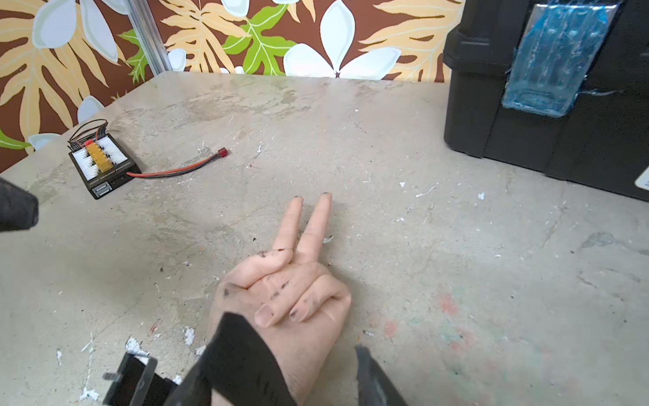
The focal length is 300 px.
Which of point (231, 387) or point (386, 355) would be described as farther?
point (386, 355)

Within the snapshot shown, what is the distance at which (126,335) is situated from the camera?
0.759 feet

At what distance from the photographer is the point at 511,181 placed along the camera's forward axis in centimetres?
32.4

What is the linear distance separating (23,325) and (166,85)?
20.41 inches

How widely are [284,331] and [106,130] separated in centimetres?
53.5

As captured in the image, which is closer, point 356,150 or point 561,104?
point 561,104

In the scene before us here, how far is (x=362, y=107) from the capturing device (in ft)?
1.502

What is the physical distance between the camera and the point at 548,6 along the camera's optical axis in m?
0.241

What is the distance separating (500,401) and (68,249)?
41.8cm

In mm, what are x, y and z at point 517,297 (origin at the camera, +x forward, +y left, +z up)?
(240, -137, -64)

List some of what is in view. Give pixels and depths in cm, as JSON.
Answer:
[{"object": "watch", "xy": [255, 374], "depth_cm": 10.2}]

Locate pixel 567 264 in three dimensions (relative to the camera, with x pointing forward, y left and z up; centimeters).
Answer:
(25.7, -18.2, -4.4)

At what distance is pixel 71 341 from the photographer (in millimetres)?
230

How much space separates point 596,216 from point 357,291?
0.211m

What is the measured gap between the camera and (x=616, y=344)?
0.707 ft

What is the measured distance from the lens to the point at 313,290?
18.9cm

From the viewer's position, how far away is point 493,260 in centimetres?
26.3
